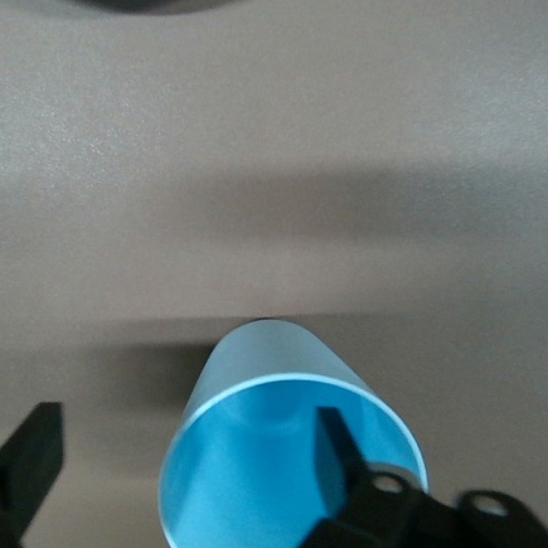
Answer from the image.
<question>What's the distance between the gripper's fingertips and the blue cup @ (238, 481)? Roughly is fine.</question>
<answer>about 4 cm</answer>
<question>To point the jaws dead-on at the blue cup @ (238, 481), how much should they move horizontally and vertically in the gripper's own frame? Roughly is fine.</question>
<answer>right by 2 cm / down by 3 cm</answer>
